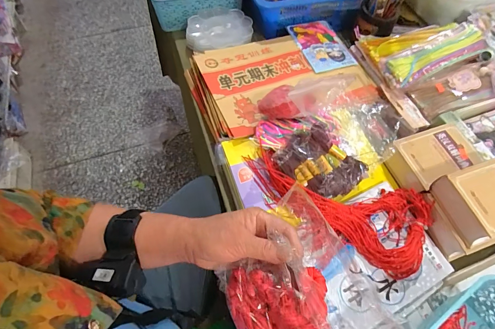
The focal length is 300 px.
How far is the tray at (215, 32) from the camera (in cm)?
82.4
